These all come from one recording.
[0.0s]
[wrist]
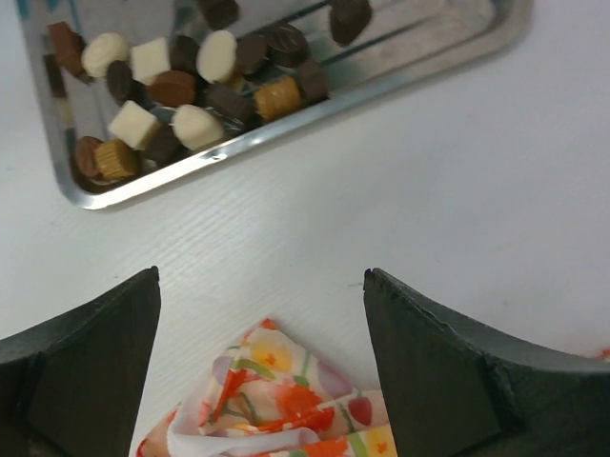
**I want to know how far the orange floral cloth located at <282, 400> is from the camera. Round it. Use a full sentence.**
The range from the camera to the orange floral cloth located at <282, 400> is 25 cm.

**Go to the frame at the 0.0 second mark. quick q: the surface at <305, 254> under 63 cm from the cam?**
Yes

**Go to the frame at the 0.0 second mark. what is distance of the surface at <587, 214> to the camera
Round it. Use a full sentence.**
The surface at <587, 214> has a depth from the camera of 26 cm.

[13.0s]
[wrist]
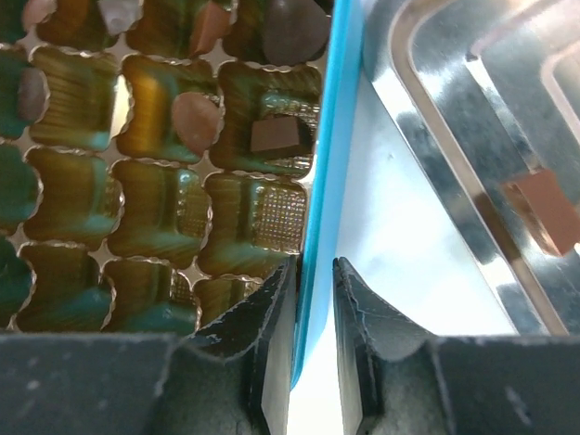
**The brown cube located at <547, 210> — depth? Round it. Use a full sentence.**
The distance from the camera to the brown cube located at <547, 210> is 16 cm.

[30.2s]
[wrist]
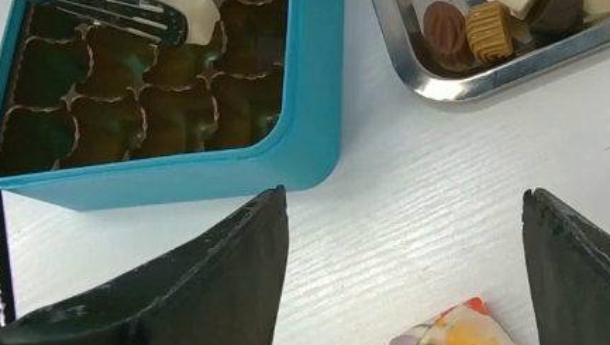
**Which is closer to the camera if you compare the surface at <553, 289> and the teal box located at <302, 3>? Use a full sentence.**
Of the surface at <553, 289> and the teal box located at <302, 3>, nearest the camera position is the surface at <553, 289>.

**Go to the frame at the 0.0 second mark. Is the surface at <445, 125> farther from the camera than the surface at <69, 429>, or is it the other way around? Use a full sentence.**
Of the surface at <445, 125> and the surface at <69, 429>, the one farther from the camera is the surface at <445, 125>.

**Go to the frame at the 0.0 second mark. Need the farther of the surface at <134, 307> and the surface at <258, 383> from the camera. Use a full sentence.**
Between the surface at <134, 307> and the surface at <258, 383>, the one lying at greater depth is the surface at <258, 383>.

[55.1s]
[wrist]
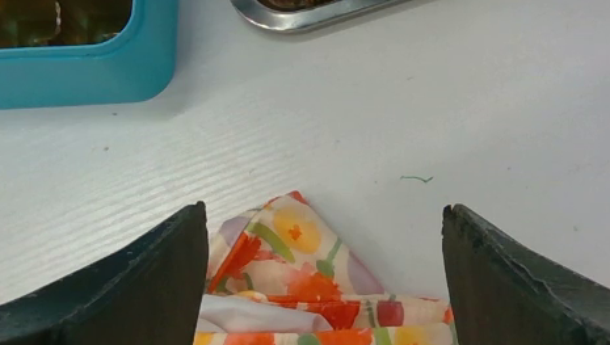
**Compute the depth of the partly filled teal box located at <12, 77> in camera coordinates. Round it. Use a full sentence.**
The partly filled teal box located at <12, 77> has a depth from the camera of 29 cm.

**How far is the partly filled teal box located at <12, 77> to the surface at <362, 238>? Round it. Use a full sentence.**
Taking depth into account, the partly filled teal box located at <12, 77> and the surface at <362, 238> are 20 cm apart.

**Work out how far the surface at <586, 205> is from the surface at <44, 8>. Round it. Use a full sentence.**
The Euclidean distance from the surface at <586, 205> to the surface at <44, 8> measures 31 cm.

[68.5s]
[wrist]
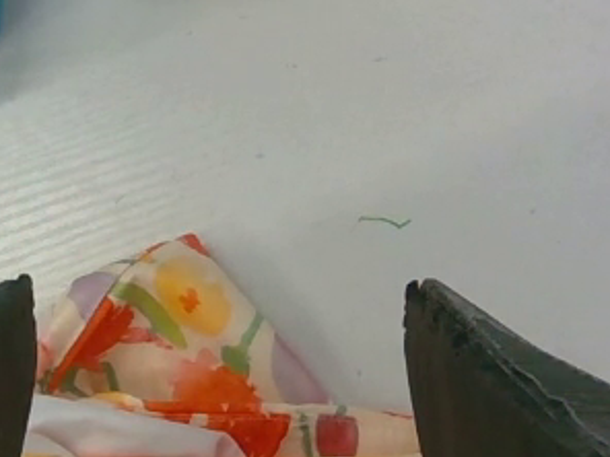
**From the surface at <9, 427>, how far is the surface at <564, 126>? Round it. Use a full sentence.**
The Euclidean distance from the surface at <9, 427> to the surface at <564, 126> measures 24 cm.

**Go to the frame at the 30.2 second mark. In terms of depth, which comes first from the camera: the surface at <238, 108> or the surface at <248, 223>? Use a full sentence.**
The nearer to the camera, of the surface at <238, 108> and the surface at <248, 223>, is the surface at <248, 223>.

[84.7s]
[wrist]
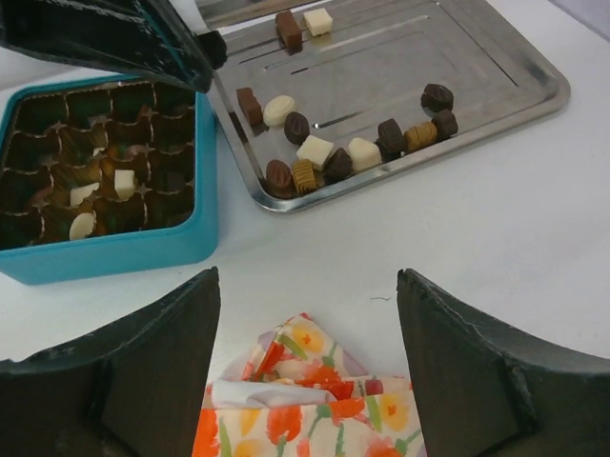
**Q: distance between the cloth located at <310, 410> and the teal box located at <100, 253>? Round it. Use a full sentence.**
Measured in 3D, the distance from the cloth located at <310, 410> to the teal box located at <100, 253> is 20 cm.

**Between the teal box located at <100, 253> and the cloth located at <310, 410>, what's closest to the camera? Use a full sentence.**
The teal box located at <100, 253> and the cloth located at <310, 410> differ in depth, and the closer of them is the cloth.

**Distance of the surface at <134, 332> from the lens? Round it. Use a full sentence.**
Looking through the camera, the surface at <134, 332> is about 9 cm away.

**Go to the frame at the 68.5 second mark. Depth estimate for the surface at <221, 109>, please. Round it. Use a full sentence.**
The surface at <221, 109> has a depth from the camera of 31 cm.

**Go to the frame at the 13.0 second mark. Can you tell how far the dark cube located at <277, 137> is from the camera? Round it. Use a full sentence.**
As far as I can tell, the dark cube located at <277, 137> is 18 cm from the camera.

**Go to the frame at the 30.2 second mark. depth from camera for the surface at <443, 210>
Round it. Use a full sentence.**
The camera's distance to the surface at <443, 210> comes out to 29 cm.

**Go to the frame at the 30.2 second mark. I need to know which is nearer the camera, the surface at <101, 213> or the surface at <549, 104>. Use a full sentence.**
The surface at <101, 213> and the surface at <549, 104> differ in depth, and the closer of them is the surface at <549, 104>.

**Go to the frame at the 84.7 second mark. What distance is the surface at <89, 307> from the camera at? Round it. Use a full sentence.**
The distance between the lens and the surface at <89, 307> is 35 cm.

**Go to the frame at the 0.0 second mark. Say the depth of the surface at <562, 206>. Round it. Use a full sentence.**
Looking through the camera, the surface at <562, 206> is about 26 cm away.

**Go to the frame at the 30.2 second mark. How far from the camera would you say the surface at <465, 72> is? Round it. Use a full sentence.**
From where the picture was taken, the surface at <465, 72> is about 30 cm away.

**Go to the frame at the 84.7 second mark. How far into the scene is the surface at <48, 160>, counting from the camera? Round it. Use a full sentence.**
The camera's distance to the surface at <48, 160> comes out to 39 cm.

